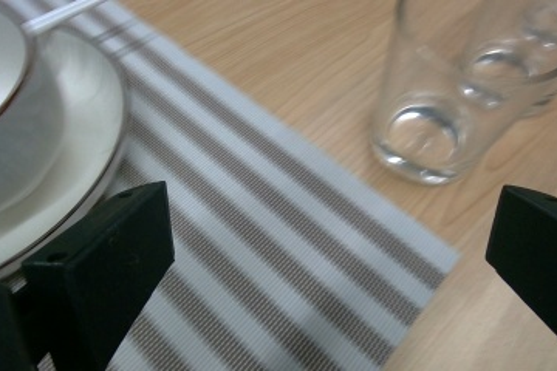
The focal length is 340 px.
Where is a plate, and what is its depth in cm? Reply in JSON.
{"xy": [10, 235], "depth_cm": 16.3}
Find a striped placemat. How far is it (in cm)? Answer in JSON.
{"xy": [308, 271], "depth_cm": 17.1}
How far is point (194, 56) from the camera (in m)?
0.25
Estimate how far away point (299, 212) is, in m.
0.19
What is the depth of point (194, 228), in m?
0.18
